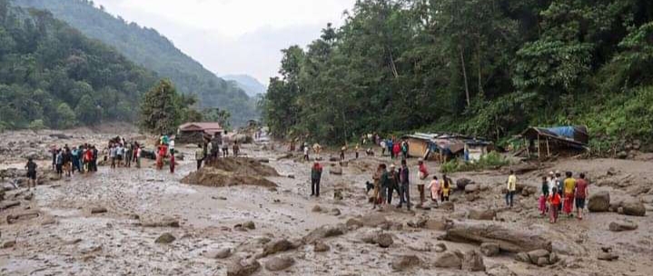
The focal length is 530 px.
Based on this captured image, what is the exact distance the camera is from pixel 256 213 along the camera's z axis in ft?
59.5

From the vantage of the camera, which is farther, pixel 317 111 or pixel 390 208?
pixel 317 111

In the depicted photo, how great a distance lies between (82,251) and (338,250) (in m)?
5.97

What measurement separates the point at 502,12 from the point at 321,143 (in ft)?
82.0

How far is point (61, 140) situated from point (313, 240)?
250 ft

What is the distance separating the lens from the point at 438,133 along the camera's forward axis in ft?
137

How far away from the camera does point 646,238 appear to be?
14.0 m

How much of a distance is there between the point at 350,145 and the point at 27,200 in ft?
117

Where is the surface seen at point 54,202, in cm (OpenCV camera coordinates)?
(-1057, 249, 2050)

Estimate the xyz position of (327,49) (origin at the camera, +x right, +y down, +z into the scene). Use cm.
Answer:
(12, -1193, 7094)

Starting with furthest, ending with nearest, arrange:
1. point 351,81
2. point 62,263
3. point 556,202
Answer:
1. point 351,81
2. point 556,202
3. point 62,263

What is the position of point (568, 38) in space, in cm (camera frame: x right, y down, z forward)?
(1633, -672, 3559)

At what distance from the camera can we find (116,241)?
519 inches

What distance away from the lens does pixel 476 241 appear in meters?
13.1

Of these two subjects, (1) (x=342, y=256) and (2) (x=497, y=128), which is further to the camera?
(2) (x=497, y=128)

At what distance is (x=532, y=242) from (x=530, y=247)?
0.41 feet

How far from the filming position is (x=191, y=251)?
1240 cm

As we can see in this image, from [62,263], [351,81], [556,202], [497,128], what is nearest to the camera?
[62,263]

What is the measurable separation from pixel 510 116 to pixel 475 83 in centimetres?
894

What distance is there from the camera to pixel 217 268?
36.2ft

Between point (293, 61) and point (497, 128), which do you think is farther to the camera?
point (293, 61)

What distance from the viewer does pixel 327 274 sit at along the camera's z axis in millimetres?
10625

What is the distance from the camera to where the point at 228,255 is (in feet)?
39.2
